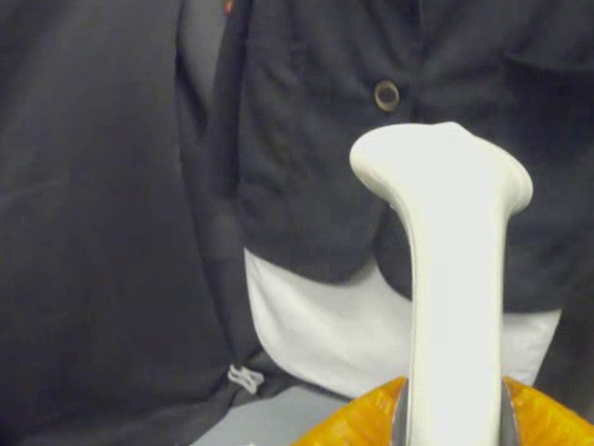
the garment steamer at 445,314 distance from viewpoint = 12.3 cm
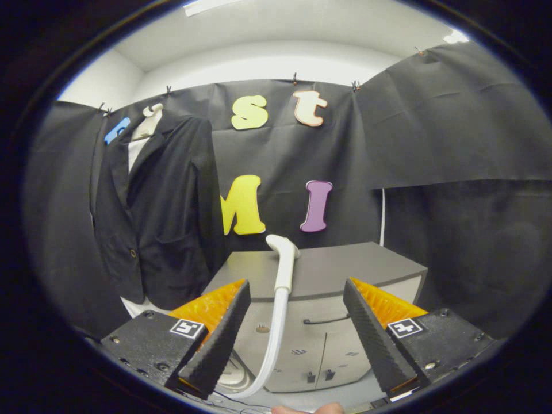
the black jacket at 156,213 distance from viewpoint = 39.2 cm
